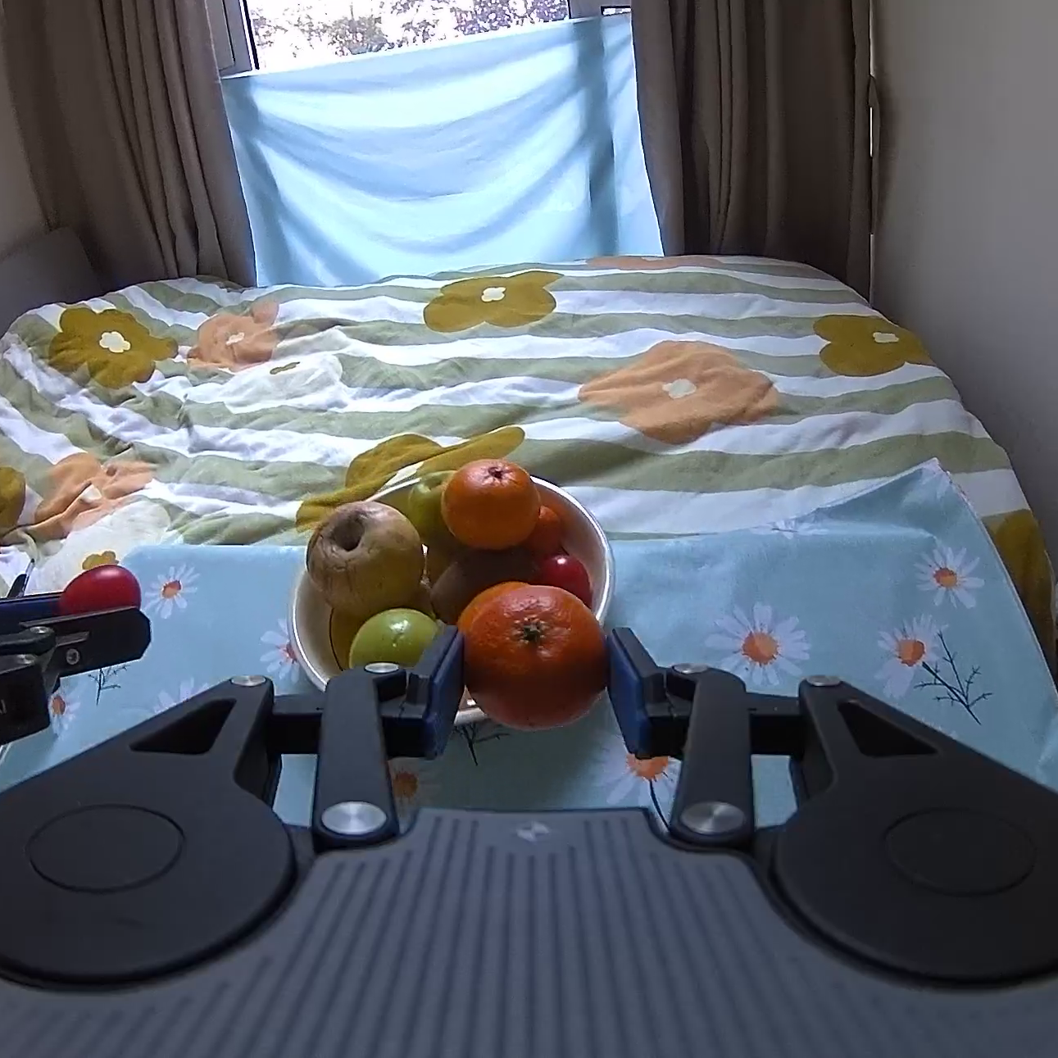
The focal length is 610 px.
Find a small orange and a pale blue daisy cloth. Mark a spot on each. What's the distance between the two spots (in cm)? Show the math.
Small orange: at (489, 497), depth: about 34.7 cm
Pale blue daisy cloth: at (885, 589), depth: about 35.0 cm
Gap in the image plane: about 26.4 cm
Depth gap = 35.0 - 34.7 = 0.3 cm
Total distance = sqrt(gap in the image plane^2 + depth gap^2) = sqrt(26.4^2 + 0.3^2) = 26.4 cm
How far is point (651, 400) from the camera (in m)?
0.857
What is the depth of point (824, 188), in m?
1.224
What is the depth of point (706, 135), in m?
1.216
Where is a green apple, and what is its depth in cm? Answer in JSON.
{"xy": [425, 497], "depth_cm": 39.3}
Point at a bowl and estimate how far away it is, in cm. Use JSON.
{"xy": [585, 538], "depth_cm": 38.3}
